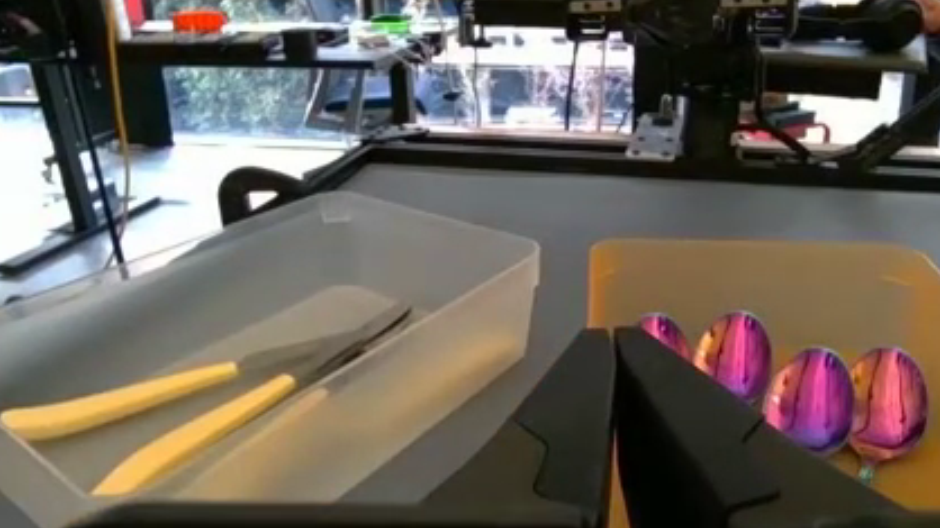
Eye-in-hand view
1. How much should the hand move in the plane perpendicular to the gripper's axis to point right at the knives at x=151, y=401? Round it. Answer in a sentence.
Shift 21 cm to the left and 16 cm down.
